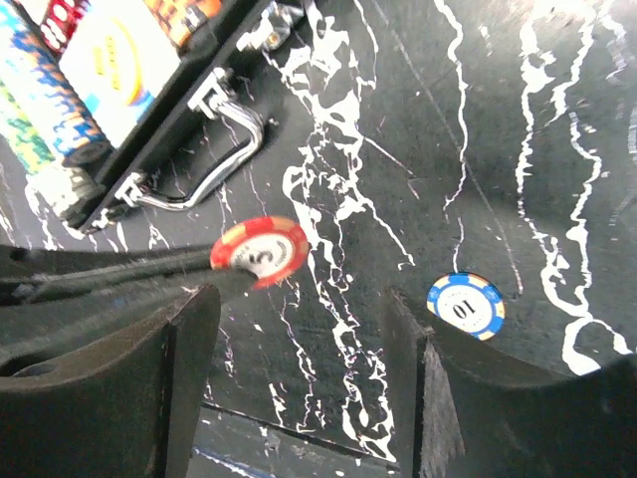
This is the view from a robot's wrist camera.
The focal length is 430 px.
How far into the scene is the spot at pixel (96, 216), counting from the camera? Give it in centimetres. about 31.3 cm
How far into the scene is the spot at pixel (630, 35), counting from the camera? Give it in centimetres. about 15.5 cm
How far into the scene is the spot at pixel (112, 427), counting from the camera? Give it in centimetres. about 7.3 cm
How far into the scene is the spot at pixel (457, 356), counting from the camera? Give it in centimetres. about 8.3 cm
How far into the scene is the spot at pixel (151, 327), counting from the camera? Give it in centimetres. about 10.1 cm
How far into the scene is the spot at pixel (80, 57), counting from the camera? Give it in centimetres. about 26.5 cm
